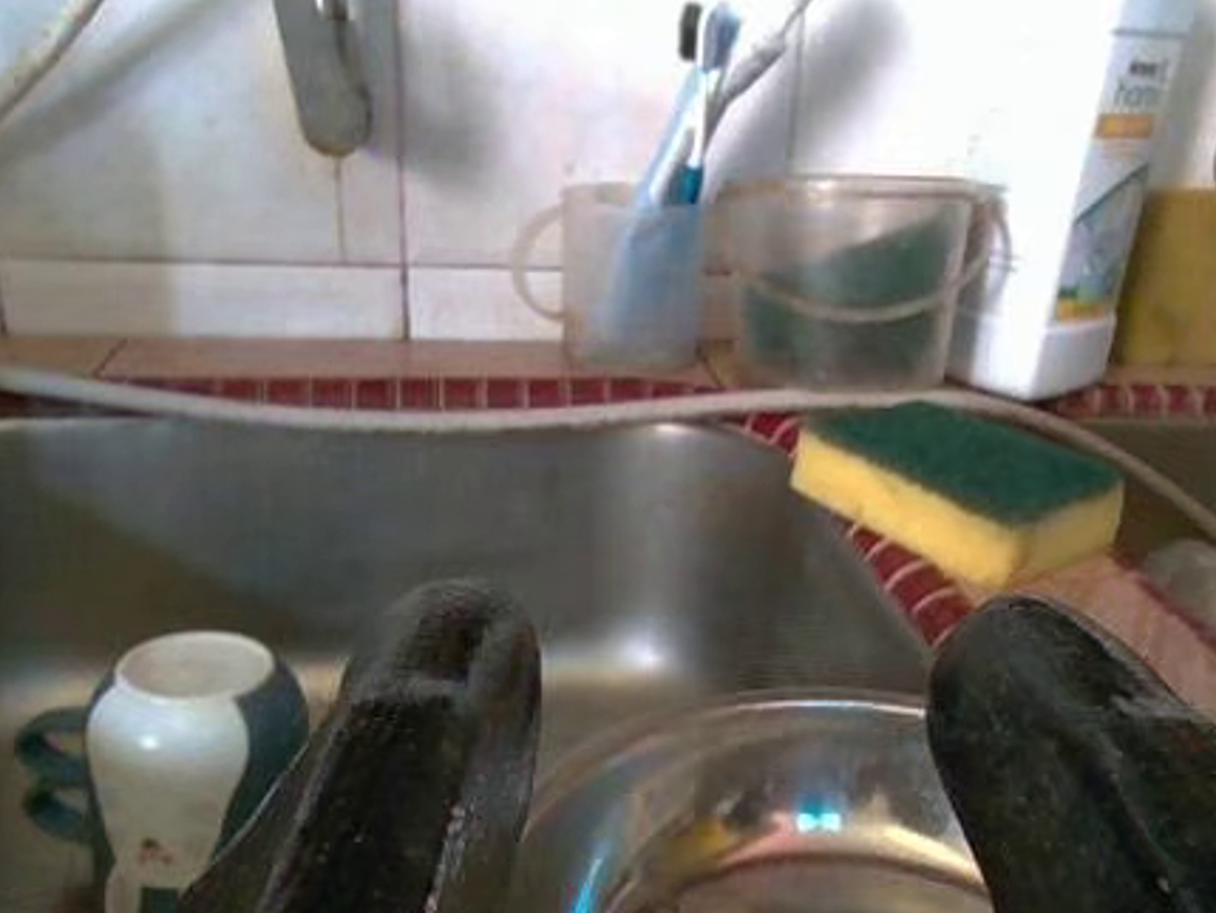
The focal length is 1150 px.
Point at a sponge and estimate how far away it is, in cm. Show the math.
Position in the image: (990, 500)
Opposite edges: (799, 441), (1108, 544)
Span in pixels = sqrt((1108 - 799)**2 + (544 - 441)**2) = 326 px
Physical span ~ 11.5 cm
Distance from the camera = focal length * physical span / span in pixels = 1150 * 11.5 / 326 = 40.6 cm
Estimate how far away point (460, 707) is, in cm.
8.1
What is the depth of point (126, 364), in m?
0.521
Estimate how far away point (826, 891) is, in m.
0.237
